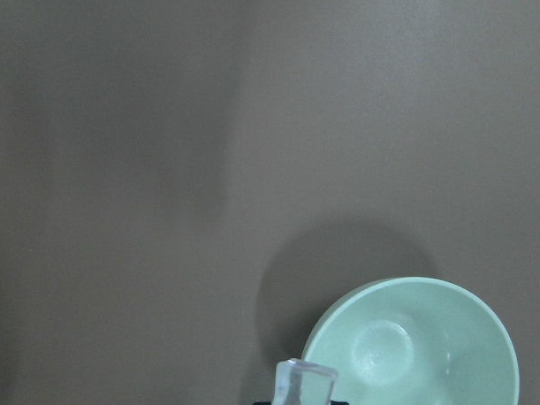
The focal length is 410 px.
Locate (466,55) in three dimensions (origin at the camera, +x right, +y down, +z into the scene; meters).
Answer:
(0.141, -0.106, 0.295)

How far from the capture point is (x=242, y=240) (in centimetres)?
27.9

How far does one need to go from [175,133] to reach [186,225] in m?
0.062

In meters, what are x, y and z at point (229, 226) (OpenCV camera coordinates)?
(-0.028, 0.016, 0.278)

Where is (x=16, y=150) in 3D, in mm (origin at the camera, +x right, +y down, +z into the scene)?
(-163, -33, 264)

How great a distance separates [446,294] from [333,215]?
0.087m

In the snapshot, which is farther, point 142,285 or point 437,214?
point 437,214

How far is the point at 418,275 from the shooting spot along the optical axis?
0.959 ft

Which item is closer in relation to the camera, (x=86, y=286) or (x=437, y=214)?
(x=86, y=286)

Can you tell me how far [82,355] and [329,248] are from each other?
178 millimetres

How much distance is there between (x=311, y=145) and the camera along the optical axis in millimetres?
284

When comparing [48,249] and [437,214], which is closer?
[48,249]

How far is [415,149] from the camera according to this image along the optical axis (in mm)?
292

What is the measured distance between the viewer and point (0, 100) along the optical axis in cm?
26.3

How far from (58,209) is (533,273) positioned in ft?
1.107

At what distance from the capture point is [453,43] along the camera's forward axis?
294 mm

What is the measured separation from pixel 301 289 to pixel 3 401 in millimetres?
207

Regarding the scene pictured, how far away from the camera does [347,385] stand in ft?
0.909

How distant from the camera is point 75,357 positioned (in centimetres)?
26.8

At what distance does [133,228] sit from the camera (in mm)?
272

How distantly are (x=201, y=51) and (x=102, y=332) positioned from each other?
0.197 meters
